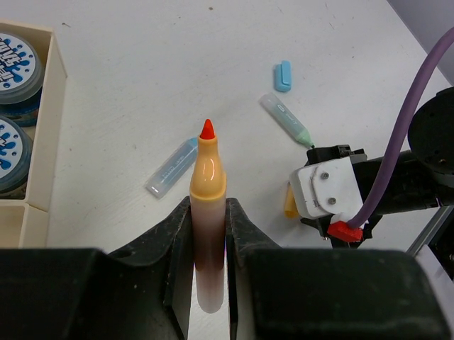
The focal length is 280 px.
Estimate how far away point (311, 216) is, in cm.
21.3
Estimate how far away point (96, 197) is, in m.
0.307
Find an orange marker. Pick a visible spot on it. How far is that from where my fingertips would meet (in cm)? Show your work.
Where the fingertips would meet: pixel (211, 204), depth ≈ 14.9 cm
Orange marker: pixel (208, 180), depth ≈ 10.2 cm
Ahead = object depth - fingertip depth = 10.2 - 14.9 = -4.7 cm
Right of the fingertips ≈ 0.1 cm
Down from the fingertips ≈ -1.4 cm
Total distance = sqrt(ahead^2 + right^2 + down^2) = sqrt((-4.7)^2 + 0.1^2 + (-1.4)^2) = 4.9 cm
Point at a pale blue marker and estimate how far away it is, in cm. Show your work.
Pixel: (177, 164)
Edge pixels: (167, 159), (183, 173)
Apparent size = sqrt((183 - 167)^2 + (173 - 159)^2) = 21 px
Physical size ≈ 2.5 cm
Distance = focal length * physical size / apparent size = 280 * 2.5 / 21 = 33.3 cm
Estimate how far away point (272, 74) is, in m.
0.427
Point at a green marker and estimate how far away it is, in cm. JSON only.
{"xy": [270, 102], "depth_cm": 39.8}
